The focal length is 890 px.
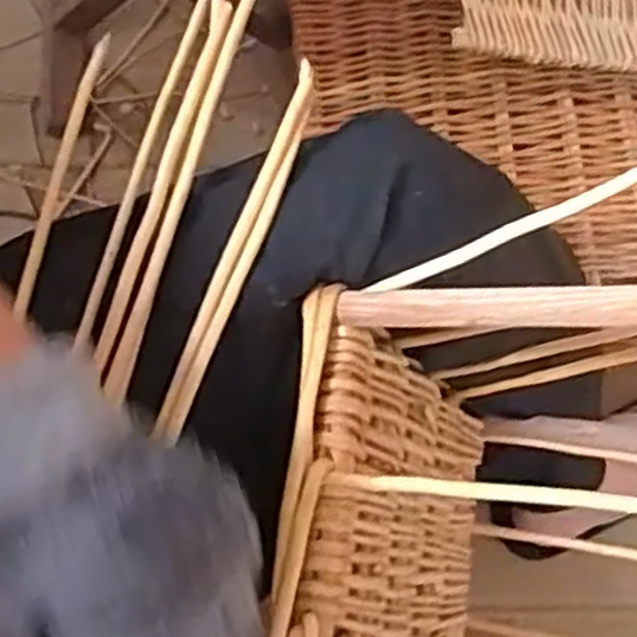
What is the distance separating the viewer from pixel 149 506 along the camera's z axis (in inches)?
9.57

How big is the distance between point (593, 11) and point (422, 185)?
44.8 cm

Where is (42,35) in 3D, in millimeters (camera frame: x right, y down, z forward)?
(-265, -273, 839)

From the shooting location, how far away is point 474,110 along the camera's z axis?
0.751 metres

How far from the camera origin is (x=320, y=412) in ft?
1.215

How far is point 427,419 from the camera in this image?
485mm

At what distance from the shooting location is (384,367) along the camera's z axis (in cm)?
42.5

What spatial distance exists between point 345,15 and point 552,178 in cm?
22.9

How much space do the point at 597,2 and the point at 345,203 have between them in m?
0.489

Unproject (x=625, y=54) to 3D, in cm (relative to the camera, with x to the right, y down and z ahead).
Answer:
(26.0, -22.4, 74.2)

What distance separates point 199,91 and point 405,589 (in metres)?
0.267

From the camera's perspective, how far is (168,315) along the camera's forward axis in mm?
374

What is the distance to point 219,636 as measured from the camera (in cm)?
25.2

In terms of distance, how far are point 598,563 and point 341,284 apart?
490 millimetres

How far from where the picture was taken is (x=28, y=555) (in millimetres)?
227

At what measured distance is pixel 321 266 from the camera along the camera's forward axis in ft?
1.205

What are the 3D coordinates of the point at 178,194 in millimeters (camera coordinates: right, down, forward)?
(-59, -53, 374)
